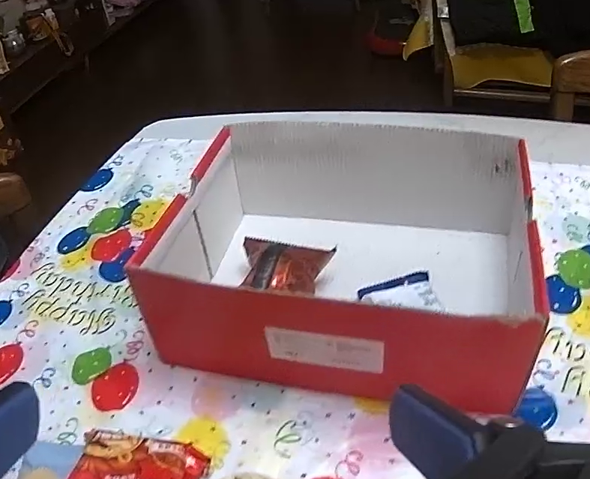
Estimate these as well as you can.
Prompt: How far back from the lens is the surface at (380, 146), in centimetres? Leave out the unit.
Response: 50.3

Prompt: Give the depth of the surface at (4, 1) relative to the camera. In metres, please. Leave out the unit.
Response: 2.733

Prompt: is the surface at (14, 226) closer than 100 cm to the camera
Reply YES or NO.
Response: YES

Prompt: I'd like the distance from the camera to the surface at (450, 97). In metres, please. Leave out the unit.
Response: 2.140

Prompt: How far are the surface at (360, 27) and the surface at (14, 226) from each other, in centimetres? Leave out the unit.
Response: 273.3

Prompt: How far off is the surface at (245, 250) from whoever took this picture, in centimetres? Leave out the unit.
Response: 49.9

